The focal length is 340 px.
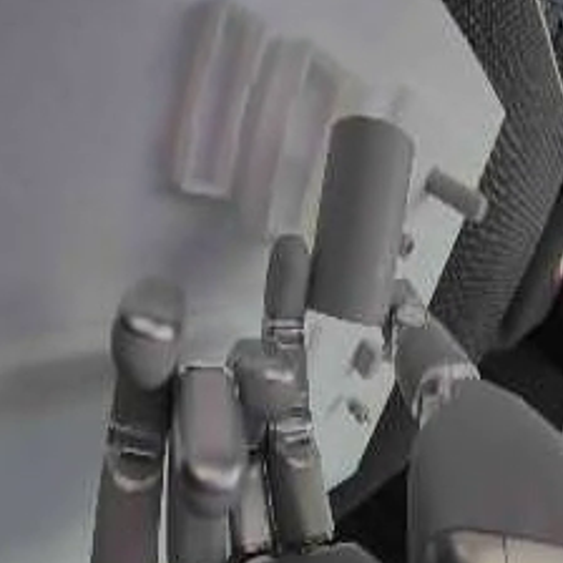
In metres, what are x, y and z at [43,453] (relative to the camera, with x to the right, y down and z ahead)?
(-0.115, 0.059, 0.131)

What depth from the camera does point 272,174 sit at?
144 mm

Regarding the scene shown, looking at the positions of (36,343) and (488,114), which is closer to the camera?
(36,343)

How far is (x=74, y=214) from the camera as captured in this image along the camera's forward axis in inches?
4.38

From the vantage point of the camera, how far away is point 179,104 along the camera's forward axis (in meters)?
0.119

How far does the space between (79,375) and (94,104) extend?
0.289 feet

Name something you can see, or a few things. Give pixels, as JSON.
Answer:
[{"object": "short grey peg", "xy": [363, 219]}]

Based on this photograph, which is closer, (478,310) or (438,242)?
(438,242)

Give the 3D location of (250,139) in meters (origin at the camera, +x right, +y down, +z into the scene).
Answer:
(-0.014, -0.047, 0.139)

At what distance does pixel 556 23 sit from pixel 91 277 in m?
1.554

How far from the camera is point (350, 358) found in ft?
0.848

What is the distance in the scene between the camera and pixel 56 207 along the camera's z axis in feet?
0.348

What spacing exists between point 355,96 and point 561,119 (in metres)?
0.463

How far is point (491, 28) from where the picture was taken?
8.25 inches

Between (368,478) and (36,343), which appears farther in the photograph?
(368,478)

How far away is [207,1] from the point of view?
10.8 cm

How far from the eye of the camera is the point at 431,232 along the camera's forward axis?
0.253 m

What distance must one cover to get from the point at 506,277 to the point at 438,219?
0.365 m
